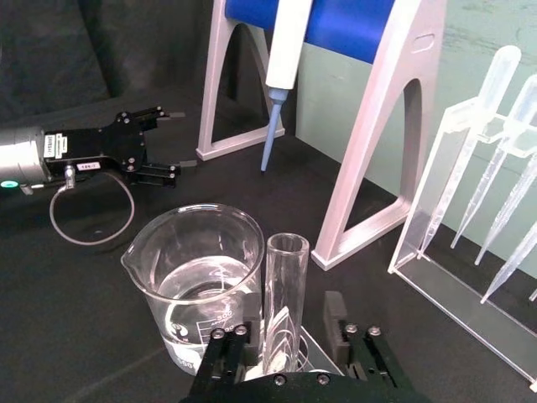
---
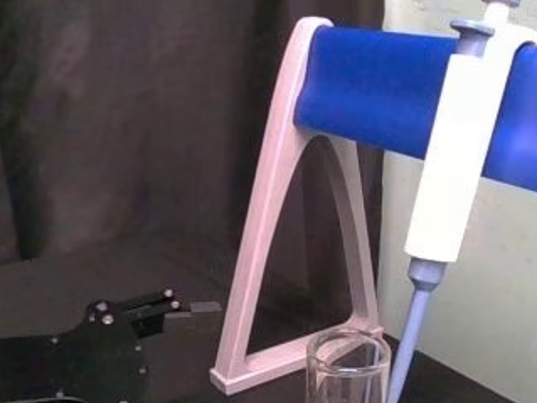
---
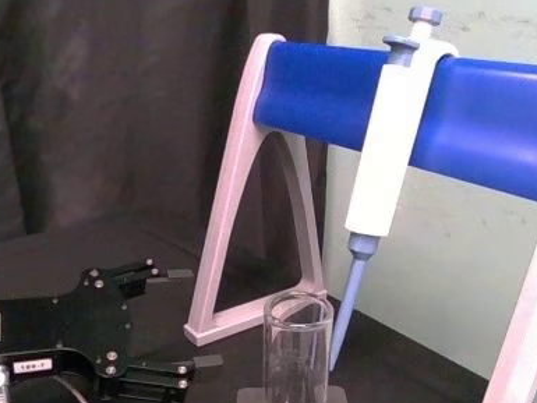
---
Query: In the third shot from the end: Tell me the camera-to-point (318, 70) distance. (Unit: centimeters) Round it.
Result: It's about 87 centimetres away.
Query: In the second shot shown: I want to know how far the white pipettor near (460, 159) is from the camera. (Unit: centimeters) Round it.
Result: I'd say 32 centimetres.
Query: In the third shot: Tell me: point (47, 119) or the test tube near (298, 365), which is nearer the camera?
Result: The test tube near (298, 365) is the nearer one.
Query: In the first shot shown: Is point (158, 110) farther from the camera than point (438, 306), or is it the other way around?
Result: It would be point (158, 110).
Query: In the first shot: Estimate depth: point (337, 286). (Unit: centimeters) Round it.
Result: Point (337, 286) sits about 35 centimetres away.
